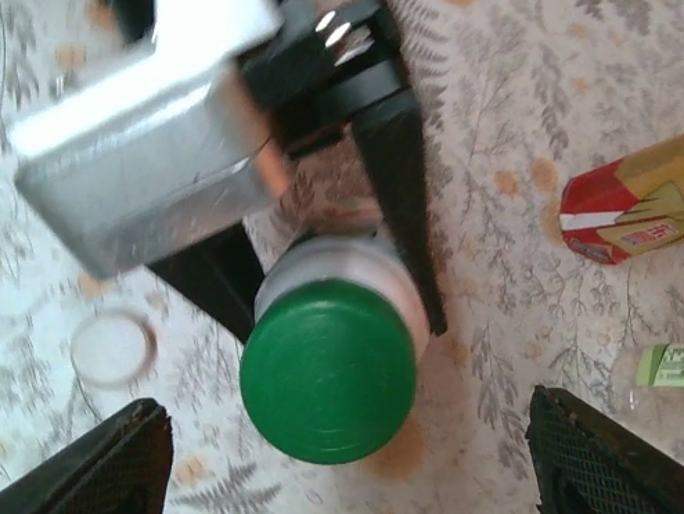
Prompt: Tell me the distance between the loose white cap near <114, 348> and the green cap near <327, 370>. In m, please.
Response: 0.216 meters

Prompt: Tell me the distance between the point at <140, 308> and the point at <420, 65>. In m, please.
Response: 0.269 meters

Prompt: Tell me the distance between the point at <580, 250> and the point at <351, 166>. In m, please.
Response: 0.194 meters

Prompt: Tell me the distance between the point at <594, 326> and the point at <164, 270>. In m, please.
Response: 0.366 meters

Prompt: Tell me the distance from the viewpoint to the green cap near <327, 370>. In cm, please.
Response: It's roughly 11.6 centimeters from the lens.

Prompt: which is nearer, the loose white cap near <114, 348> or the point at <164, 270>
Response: That would be the point at <164, 270>.

